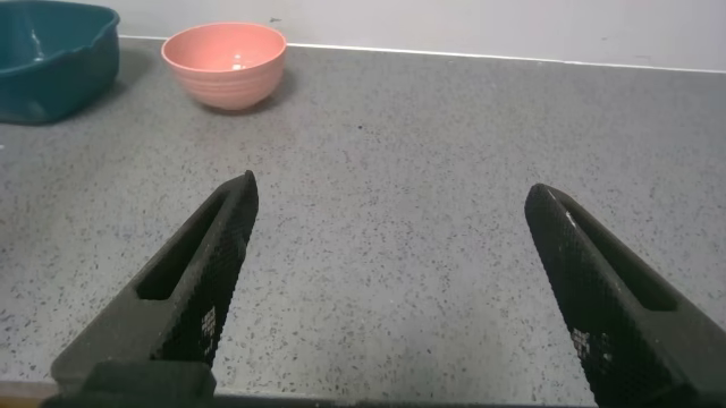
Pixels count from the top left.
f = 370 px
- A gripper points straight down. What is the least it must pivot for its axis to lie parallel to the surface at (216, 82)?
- Approx. 16 deg
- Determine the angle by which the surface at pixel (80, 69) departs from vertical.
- Approx. 15 deg
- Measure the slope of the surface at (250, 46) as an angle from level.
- Approx. 63 deg
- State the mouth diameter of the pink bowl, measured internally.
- Approx. 139 millimetres
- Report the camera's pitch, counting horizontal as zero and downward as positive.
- Approx. 45 deg
